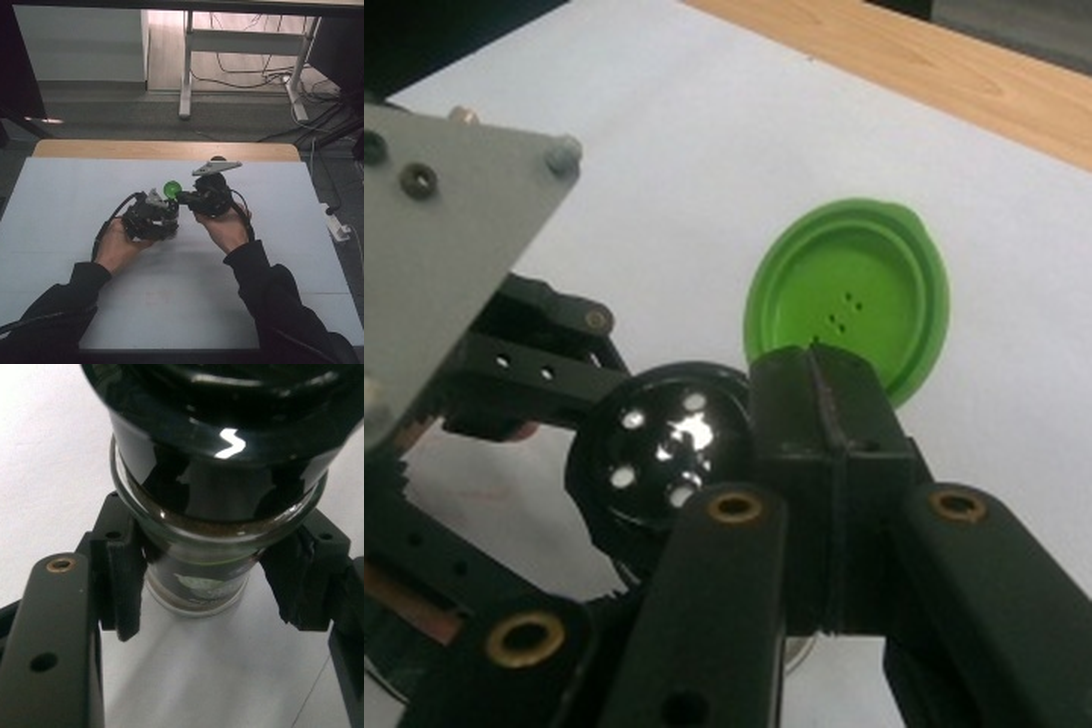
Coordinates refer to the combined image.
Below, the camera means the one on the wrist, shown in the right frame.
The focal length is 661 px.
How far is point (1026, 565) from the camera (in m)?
0.074
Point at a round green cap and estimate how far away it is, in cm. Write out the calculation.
Location: (848, 295)
Endpoints: (760, 263), (949, 320)
Size in the image = sqrt((949 - 760)**2 + (320 - 263)**2) = 197 px
Actual size ~ 3.6 cm
Depth = focal length * actual size / size in the image = 661 * 3.6 / 197 = 12.1 cm
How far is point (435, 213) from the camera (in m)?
0.072
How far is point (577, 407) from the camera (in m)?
0.150
